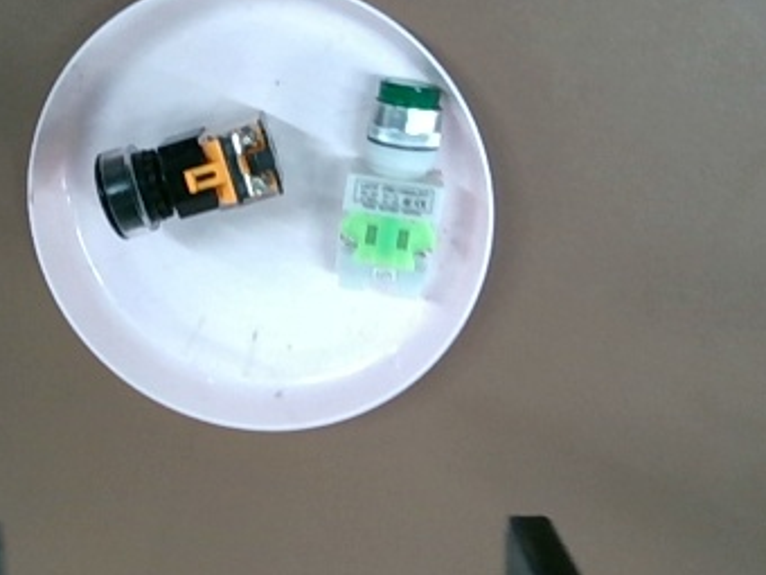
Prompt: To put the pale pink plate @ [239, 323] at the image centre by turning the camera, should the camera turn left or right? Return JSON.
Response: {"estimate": "left"}

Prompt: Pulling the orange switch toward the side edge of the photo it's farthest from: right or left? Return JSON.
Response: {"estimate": "right"}

